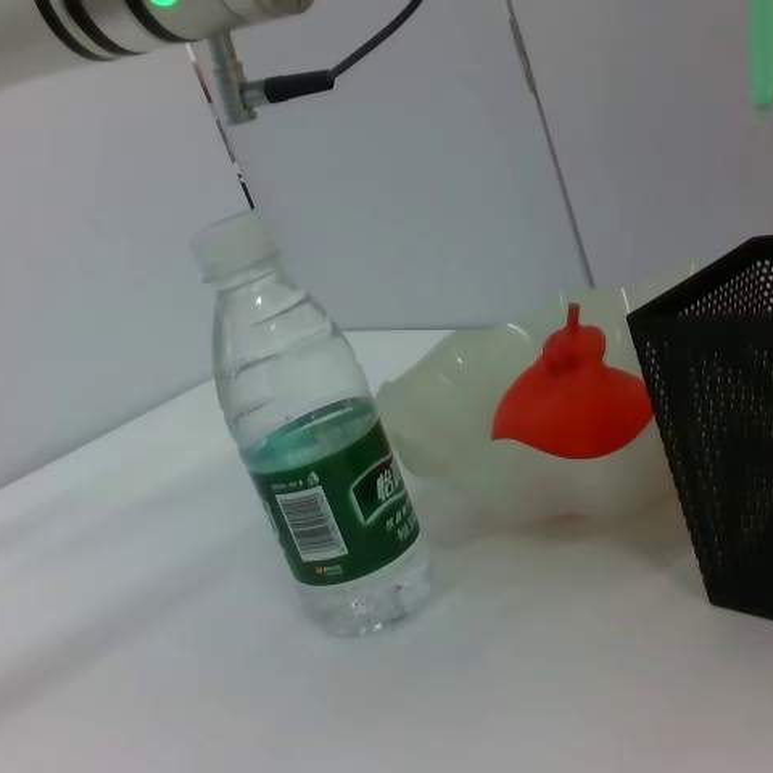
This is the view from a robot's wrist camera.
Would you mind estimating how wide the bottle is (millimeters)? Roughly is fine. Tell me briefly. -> Best guess: 58 mm.
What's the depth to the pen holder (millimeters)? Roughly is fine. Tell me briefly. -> Somewhere near 292 mm.
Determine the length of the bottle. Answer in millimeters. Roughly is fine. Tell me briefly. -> About 178 mm.
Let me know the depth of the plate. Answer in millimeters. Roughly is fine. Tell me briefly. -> 522 mm or so.
